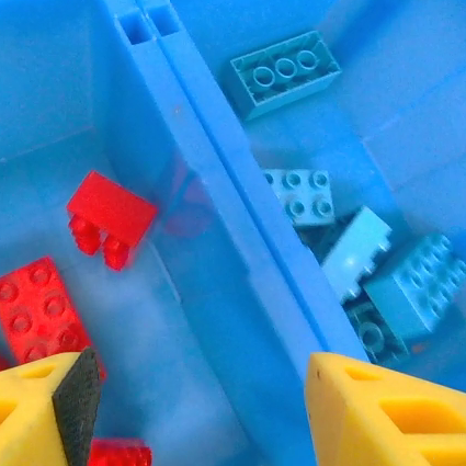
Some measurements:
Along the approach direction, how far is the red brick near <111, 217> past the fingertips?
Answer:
The red brick near <111, 217>: 0.085 m.
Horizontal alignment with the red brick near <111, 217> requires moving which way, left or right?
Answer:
Left, that's it.
